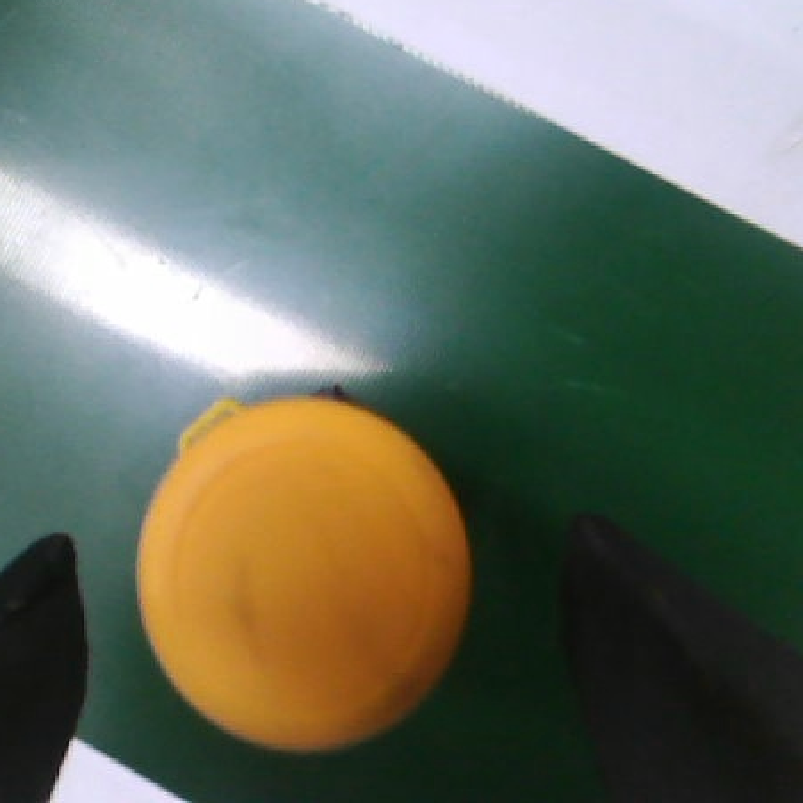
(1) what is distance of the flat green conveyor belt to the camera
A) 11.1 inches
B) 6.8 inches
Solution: B
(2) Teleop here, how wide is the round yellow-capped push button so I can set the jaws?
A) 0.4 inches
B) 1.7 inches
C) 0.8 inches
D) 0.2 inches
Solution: B
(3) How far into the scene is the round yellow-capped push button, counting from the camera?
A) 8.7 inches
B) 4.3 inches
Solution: B
